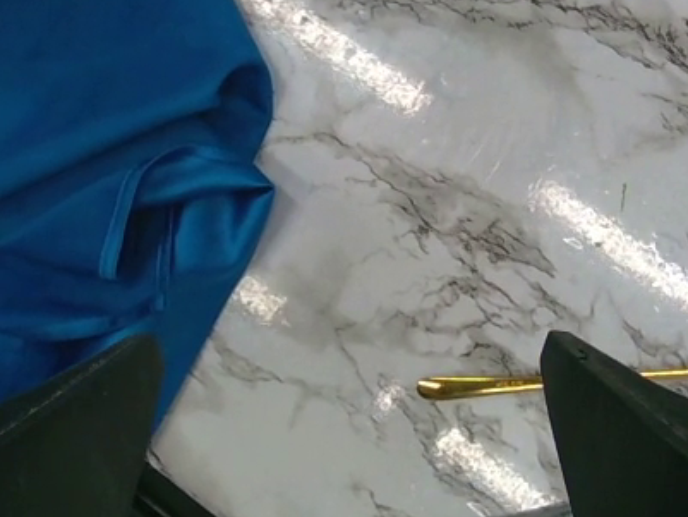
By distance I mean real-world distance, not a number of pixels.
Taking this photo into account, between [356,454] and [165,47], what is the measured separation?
222 millimetres

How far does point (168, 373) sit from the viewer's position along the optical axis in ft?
1.16

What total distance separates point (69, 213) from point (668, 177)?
0.919 feet

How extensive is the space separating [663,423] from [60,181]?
11.91 inches

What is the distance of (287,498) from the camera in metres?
0.35

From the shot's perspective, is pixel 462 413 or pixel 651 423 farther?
pixel 462 413

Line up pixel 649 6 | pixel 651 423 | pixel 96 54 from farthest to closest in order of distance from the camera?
pixel 96 54, pixel 649 6, pixel 651 423

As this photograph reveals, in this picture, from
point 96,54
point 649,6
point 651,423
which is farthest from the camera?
point 96,54

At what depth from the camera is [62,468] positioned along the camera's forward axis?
0.346ft

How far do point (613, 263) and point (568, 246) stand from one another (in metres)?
0.02

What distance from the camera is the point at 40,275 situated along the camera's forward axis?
345 mm

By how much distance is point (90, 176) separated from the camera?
0.32 metres

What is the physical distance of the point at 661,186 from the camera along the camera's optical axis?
0.31 m

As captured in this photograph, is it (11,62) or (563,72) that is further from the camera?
(11,62)

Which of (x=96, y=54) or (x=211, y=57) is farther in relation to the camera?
(x=96, y=54)

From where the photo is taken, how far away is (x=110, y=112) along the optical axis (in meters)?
0.33

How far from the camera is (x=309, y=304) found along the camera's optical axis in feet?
1.13

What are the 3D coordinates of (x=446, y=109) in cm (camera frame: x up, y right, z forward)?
(7.3, 5.0, 32.8)

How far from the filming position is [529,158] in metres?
0.32

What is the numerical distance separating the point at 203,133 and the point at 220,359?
0.384 feet

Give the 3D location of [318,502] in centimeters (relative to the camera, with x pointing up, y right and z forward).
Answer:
(-12.6, -1.3, 34.8)

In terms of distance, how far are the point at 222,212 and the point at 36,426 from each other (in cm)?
23.9

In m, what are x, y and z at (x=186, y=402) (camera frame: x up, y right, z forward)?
(-0.076, -0.083, 0.360)
